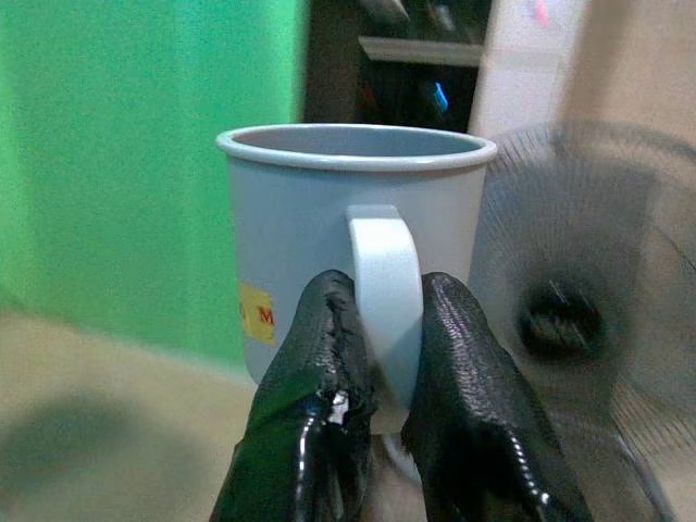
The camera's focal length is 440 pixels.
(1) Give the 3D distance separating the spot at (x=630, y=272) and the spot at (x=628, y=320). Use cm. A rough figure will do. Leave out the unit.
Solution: 5
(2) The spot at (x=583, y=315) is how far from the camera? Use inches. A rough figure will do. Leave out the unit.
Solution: 19
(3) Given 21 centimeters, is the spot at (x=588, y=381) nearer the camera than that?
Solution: no
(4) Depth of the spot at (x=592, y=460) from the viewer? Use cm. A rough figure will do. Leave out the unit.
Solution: 57
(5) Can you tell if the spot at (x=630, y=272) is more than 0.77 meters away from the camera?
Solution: no
